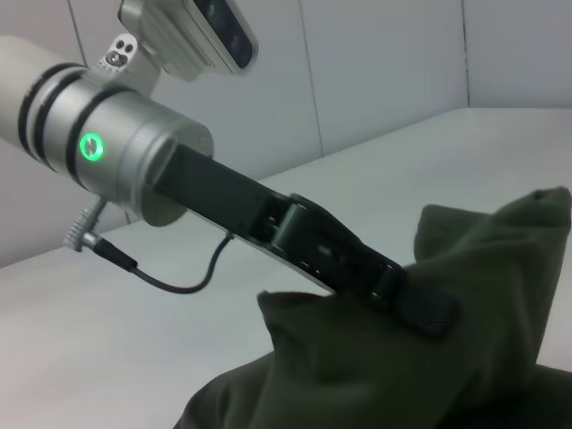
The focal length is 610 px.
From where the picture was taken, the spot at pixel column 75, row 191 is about 899 millimetres away.
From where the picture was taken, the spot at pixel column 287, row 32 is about 1025 millimetres away.
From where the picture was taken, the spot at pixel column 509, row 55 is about 1163 millimetres away.
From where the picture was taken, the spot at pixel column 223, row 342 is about 527 millimetres away.
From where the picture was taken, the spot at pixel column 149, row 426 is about 433 millimetres away.
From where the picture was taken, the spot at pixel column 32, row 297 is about 720 millimetres away.
